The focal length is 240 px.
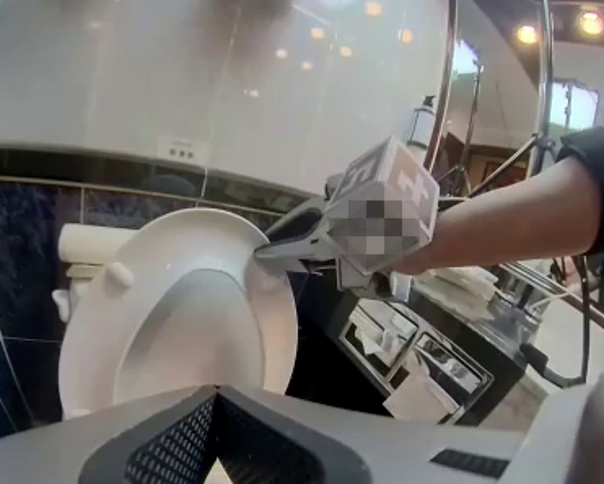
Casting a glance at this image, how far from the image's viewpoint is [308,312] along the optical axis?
715 millimetres

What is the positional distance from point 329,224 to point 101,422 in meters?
0.20

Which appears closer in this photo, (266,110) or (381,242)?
(381,242)

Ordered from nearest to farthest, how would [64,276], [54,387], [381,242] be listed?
[381,242], [64,276], [54,387]

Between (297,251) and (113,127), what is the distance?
1.283 feet

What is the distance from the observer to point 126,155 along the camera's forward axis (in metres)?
0.36

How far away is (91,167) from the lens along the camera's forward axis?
0.33 m

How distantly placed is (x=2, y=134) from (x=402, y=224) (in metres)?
0.60

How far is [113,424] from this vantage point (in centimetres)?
5.1

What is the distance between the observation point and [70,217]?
12.96 inches

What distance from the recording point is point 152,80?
34.5 centimetres

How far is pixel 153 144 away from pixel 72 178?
0.554ft

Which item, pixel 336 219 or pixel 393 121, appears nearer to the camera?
pixel 336 219

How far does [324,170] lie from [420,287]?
34.4 centimetres

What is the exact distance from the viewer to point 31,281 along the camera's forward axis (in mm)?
304

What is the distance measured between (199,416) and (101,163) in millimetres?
463

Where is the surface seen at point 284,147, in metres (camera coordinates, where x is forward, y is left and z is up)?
(0.546, 0.033, 0.211)

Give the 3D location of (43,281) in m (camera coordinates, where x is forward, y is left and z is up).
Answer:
(0.321, 0.527, -0.076)

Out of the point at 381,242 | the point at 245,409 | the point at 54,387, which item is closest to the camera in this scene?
the point at 245,409

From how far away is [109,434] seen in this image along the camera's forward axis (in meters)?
0.04

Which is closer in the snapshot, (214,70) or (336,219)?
(336,219)

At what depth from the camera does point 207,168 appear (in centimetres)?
46.2

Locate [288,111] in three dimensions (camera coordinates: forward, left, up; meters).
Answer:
(0.522, 0.016, 0.284)
